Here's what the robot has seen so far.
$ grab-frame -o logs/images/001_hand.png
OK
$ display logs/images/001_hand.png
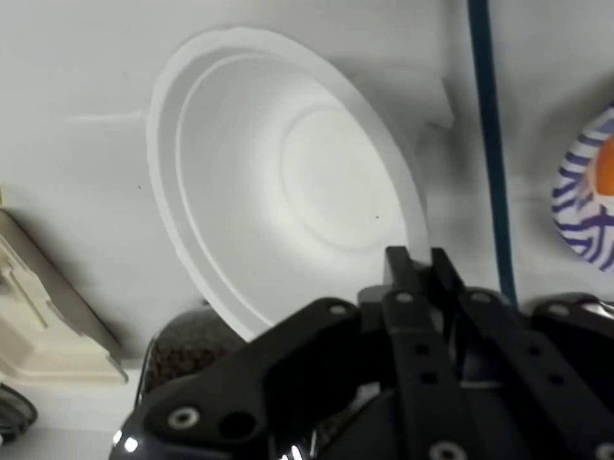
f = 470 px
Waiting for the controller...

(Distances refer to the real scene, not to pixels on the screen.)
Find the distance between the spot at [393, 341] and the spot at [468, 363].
3.2 cm.
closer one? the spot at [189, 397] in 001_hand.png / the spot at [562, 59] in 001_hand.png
The spot at [189, 397] in 001_hand.png.
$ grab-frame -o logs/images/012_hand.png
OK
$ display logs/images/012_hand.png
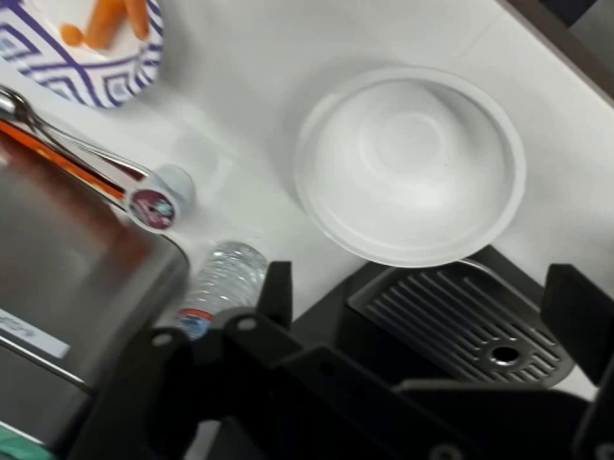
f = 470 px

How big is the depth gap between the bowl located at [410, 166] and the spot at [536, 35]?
7.3 cm.
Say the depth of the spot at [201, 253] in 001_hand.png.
24.2 cm.
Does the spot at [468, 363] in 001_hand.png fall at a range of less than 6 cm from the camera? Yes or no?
No.
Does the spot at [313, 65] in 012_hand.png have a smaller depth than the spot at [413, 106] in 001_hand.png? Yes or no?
No.
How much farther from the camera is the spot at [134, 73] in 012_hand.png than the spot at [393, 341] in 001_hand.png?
23.8 cm.
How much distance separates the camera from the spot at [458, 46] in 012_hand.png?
30.4 cm.
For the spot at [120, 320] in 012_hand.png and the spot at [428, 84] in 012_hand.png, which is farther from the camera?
The spot at [120, 320] in 012_hand.png.
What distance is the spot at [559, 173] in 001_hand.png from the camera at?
23.3 cm.
